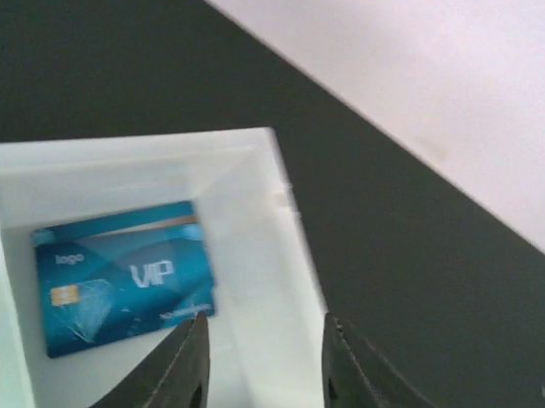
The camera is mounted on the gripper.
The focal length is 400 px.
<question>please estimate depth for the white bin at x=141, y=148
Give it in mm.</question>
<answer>151 mm</answer>
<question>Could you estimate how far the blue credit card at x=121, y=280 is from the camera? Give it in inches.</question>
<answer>7.9 in</answer>
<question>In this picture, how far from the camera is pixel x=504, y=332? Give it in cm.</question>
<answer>35.4 cm</answer>
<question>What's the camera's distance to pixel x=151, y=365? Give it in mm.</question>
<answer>69 mm</answer>
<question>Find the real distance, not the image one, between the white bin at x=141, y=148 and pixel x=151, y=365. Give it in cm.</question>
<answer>10.0 cm</answer>
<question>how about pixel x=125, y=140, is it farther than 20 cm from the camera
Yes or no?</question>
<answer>No</answer>
